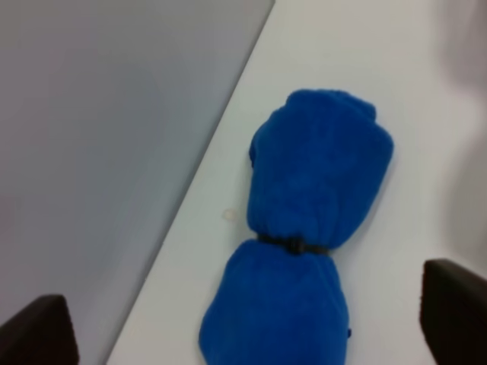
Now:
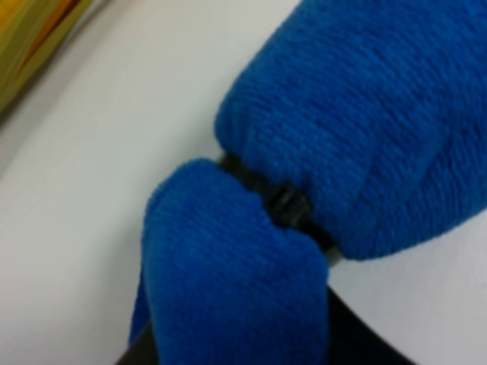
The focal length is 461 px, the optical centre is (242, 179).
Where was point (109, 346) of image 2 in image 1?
out of view
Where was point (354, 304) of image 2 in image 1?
out of view
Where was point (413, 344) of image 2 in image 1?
out of view
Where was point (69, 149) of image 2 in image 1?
out of view
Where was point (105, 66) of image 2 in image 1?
out of view
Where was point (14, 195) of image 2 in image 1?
out of view
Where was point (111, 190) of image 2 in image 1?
out of view
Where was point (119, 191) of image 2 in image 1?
out of view
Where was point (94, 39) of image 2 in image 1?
out of view
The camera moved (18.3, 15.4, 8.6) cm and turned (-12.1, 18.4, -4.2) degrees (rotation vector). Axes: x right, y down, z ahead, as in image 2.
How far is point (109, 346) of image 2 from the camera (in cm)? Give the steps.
Match in image 1: out of view, so can't triangulate
Estimated depth ≈ 16.3 cm
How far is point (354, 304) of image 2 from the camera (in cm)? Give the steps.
Match in image 1: out of view, so can't triangulate
Estimated depth ≈ 15.5 cm
